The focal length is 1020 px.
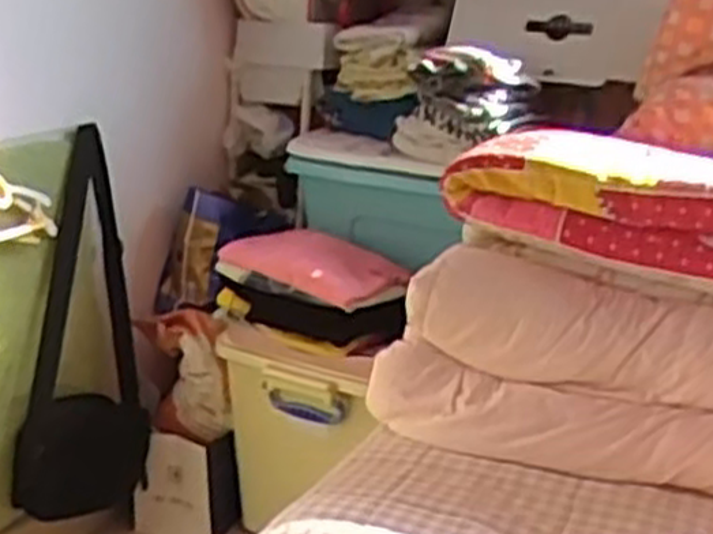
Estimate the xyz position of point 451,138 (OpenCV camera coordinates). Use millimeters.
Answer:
(150, -203, 1610)

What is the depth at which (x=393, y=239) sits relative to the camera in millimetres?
1799

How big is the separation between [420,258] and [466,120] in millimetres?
340

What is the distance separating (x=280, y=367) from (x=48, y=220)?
450 mm

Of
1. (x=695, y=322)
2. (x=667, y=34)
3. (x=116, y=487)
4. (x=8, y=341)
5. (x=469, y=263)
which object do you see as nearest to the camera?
(x=695, y=322)

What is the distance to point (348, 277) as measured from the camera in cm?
159.3

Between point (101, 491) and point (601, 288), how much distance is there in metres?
1.065

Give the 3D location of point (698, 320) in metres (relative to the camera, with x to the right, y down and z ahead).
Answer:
(0.350, 0.055, 1.053)

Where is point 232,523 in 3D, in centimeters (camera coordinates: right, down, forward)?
(-23.0, 47.7, 187.9)

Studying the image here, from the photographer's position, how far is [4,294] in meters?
1.592

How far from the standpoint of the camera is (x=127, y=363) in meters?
1.887

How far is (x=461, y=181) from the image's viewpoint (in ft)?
3.767

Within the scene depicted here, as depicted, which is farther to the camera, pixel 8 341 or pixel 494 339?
pixel 8 341

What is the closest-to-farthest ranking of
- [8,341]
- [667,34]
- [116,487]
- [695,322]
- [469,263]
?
[695,322], [469,263], [667,34], [8,341], [116,487]

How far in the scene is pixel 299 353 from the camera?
1688 mm

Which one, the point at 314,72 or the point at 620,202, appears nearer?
the point at 620,202

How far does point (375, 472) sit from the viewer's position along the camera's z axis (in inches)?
43.22

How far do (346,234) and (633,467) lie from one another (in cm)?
88.5

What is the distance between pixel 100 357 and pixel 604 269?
1.024 meters

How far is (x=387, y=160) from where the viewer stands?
169.8 centimetres

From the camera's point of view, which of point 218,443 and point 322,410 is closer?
point 322,410

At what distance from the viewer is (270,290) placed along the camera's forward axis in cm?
167.4

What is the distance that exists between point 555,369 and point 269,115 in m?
1.033
